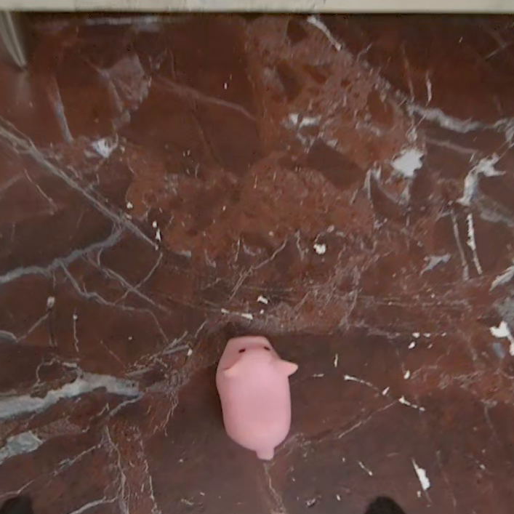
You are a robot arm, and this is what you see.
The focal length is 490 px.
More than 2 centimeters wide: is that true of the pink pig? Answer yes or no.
Yes.
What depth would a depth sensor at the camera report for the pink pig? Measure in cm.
20.6 centimeters.
